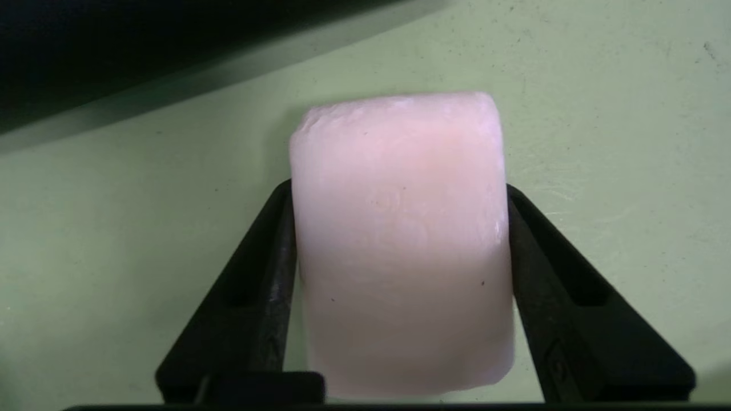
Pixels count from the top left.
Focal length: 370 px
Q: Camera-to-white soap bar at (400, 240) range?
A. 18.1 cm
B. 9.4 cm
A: B.
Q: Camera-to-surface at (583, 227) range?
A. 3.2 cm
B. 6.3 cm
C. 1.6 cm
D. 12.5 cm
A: D.
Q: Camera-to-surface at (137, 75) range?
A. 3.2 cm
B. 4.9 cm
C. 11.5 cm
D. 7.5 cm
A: C.
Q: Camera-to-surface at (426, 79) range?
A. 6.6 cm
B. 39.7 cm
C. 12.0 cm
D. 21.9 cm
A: C.
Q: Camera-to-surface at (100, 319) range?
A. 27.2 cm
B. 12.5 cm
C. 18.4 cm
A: B.
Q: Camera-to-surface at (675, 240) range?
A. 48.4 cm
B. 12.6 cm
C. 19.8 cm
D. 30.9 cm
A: B.
